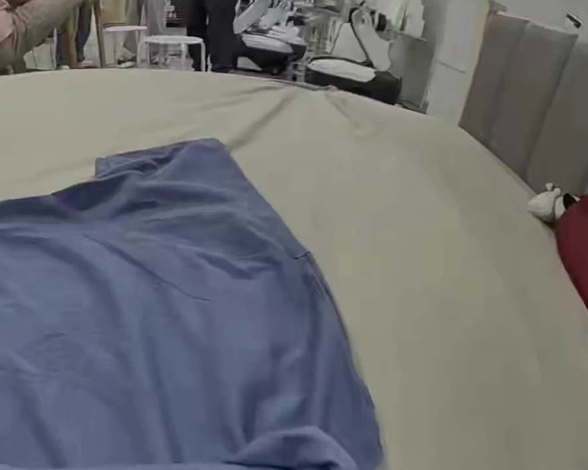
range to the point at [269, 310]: 24.1 centimeters
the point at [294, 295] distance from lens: 25.9 centimeters
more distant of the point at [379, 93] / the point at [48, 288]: The point at [379, 93]
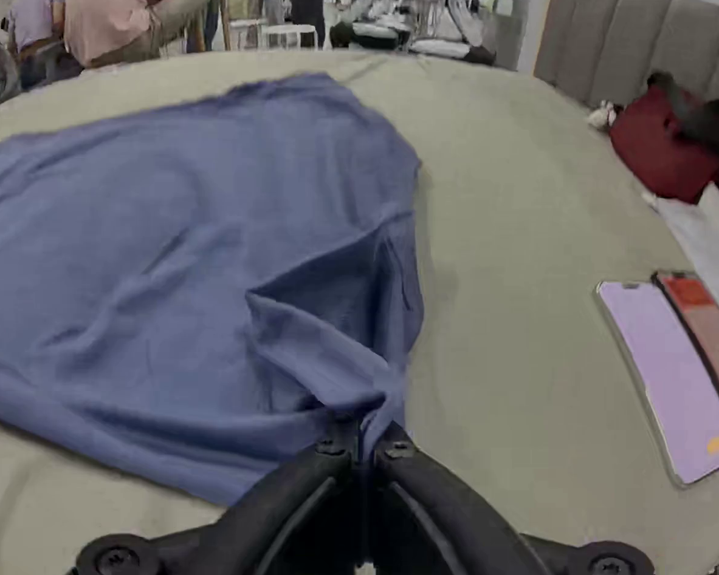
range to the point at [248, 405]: 13.4 centimeters
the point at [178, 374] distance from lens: 14.0 centimeters
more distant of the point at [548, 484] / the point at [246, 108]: The point at [246, 108]
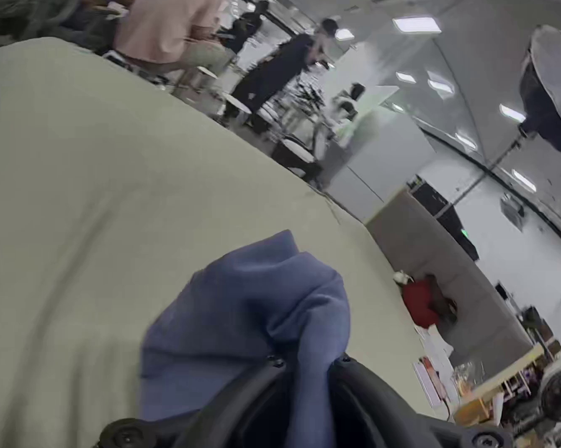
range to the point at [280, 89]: 216.4 centimeters
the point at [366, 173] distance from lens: 330.5 centimeters
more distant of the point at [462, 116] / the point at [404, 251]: The point at [462, 116]
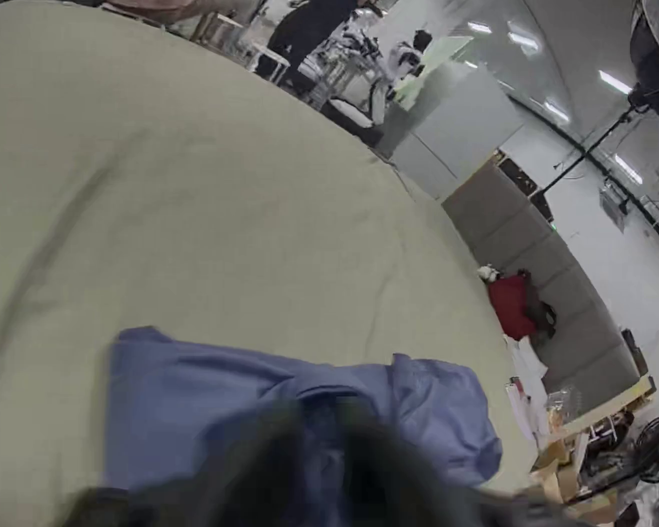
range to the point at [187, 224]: 23.7 centimeters
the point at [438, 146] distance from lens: 305.7 centimeters
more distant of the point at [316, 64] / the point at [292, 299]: The point at [316, 64]
